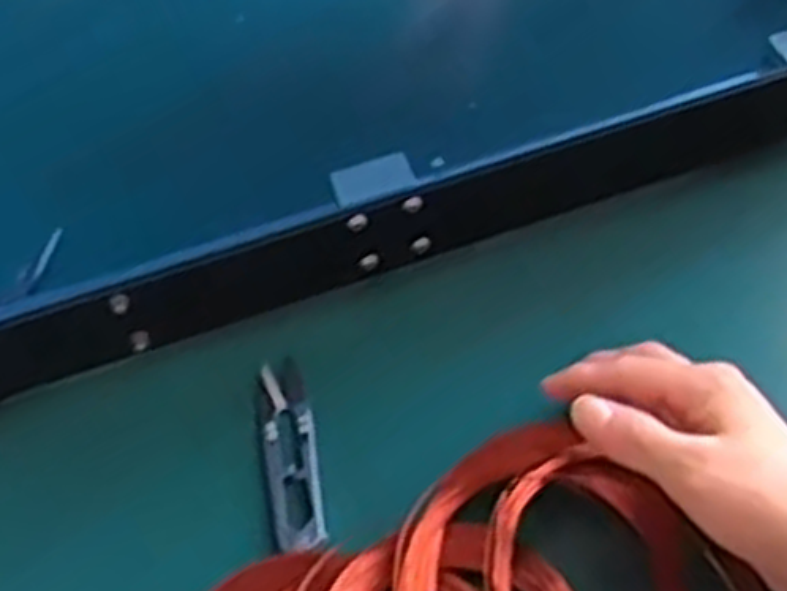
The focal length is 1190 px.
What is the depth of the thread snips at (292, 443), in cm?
52.5
